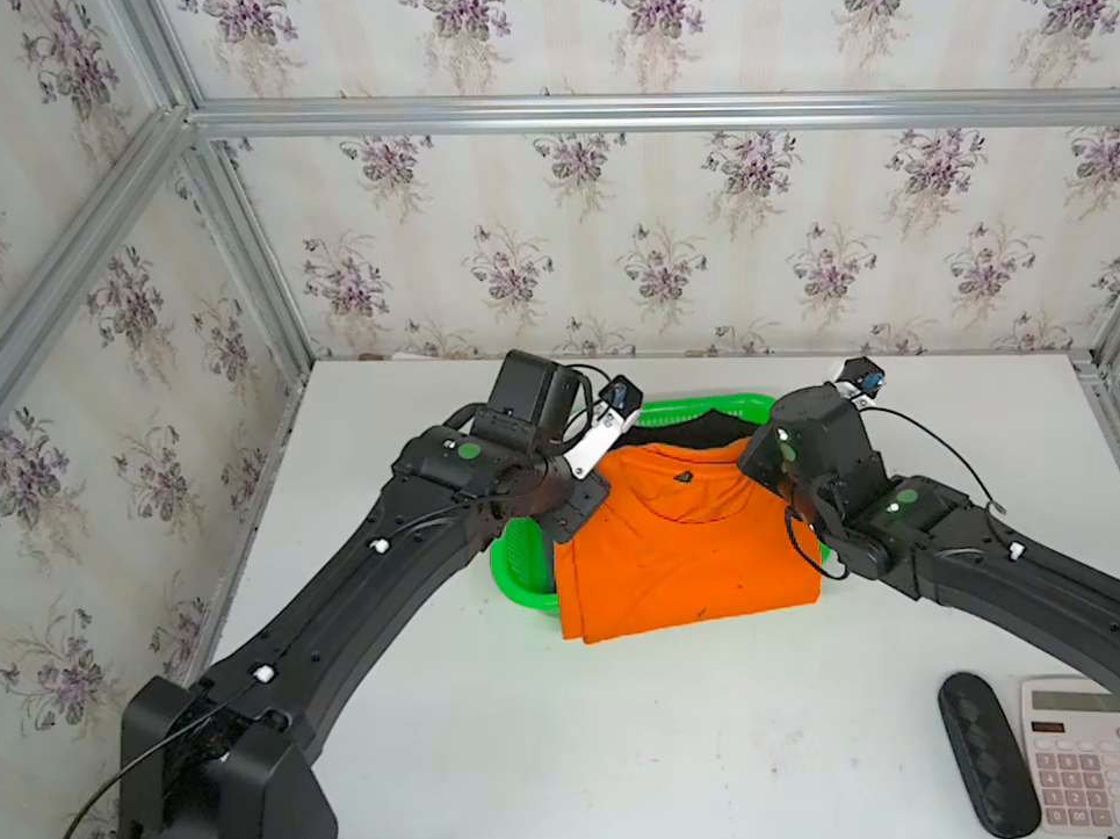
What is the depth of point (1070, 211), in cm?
110.2
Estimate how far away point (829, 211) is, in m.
1.11
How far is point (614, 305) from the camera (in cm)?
121.2
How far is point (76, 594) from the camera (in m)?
0.82
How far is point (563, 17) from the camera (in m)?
0.92
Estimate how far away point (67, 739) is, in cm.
80.6
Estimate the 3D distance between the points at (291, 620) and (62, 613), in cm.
49.6
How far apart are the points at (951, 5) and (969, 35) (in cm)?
4.0
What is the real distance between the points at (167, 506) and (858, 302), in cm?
91.7
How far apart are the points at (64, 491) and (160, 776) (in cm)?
51.1
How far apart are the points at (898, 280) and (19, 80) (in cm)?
99.3
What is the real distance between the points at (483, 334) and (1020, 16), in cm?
79.0
